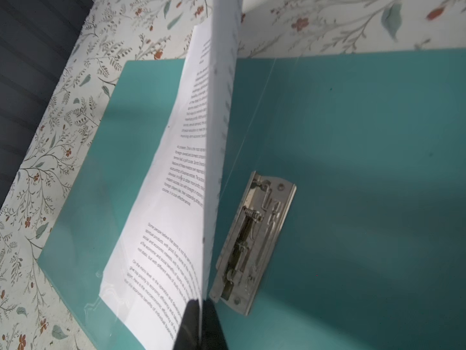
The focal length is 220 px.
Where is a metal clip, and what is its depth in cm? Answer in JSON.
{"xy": [269, 192], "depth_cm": 17.1}
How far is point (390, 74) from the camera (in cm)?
15.3
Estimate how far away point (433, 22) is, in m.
0.15
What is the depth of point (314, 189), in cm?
15.7
